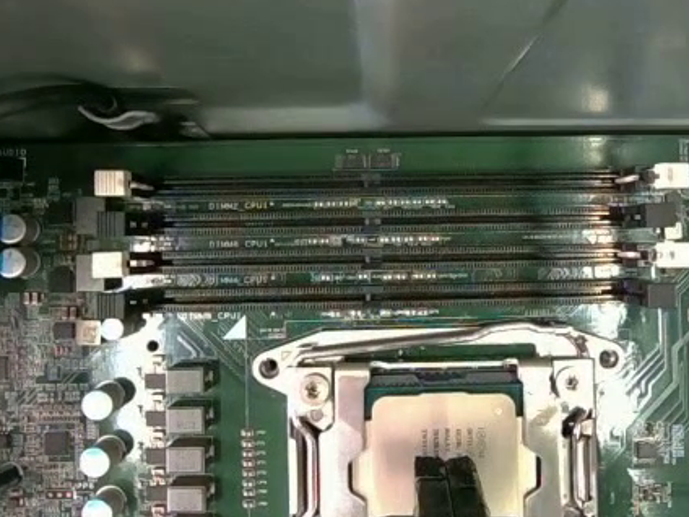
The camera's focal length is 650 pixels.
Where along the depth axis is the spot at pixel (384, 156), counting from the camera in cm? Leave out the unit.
17.7
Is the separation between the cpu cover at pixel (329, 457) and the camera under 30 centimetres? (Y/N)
Y
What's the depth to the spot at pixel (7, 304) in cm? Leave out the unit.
18.5
